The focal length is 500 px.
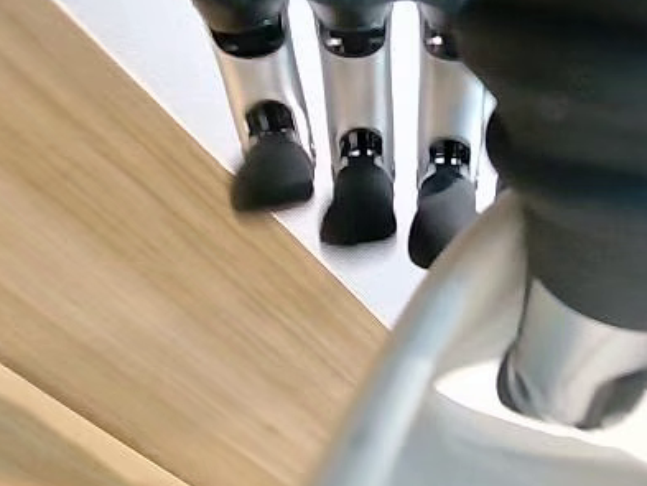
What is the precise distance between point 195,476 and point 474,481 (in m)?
0.061

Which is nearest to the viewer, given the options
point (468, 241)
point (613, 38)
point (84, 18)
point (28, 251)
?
point (613, 38)

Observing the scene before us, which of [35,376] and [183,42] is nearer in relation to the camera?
[35,376]

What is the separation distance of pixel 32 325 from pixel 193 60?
82 mm

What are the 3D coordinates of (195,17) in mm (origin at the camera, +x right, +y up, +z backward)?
(-34, 62, -144)

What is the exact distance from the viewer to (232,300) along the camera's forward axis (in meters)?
0.112

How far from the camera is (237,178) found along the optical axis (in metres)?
0.107

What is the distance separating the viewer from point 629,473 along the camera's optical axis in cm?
10.5

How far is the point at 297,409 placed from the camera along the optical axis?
0.405ft

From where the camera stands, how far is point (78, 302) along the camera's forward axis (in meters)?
0.101

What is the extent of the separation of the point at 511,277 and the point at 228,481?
0.280 ft

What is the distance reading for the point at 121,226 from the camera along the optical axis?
102 mm

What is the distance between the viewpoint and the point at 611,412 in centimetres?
7.4

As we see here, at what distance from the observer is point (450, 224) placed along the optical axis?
0.331ft

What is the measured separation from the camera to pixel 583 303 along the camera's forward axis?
0.062 metres

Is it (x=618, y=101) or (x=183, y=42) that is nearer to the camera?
(x=618, y=101)

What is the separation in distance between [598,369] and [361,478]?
1.48 inches

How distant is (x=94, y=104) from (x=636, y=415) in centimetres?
13.1

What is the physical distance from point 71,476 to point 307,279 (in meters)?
0.060

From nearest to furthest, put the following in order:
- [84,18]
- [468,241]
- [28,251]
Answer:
[468,241], [28,251], [84,18]

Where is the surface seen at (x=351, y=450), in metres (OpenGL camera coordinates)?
(0.004, -0.029, -0.068)

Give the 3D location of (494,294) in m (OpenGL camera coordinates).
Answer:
(0.025, -0.007, -0.069)
